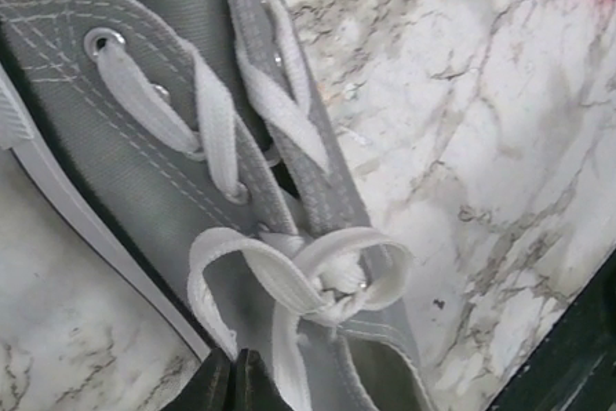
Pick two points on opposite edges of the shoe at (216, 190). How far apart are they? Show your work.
Actual span ~ 7.8 cm
Edge pixels: (94, 249), (334, 134)
Span in pixels = sqrt((334 - 94)**2 + (249 - 134)**2) = 266 px
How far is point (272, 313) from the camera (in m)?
0.180
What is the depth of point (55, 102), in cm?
13.9
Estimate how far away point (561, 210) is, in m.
0.361
